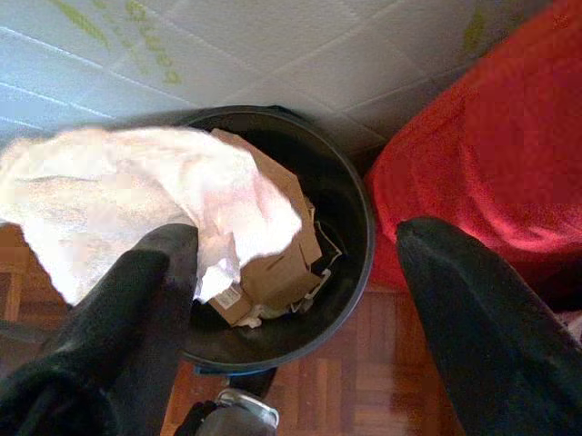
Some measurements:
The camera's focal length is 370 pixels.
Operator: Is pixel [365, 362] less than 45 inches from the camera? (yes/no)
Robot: yes
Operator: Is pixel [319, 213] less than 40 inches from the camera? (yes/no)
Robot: yes
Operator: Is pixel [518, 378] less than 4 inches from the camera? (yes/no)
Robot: yes
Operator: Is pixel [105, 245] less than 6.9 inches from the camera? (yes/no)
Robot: yes
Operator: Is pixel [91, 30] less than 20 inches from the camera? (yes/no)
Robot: yes
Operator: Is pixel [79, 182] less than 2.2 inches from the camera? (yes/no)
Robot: no
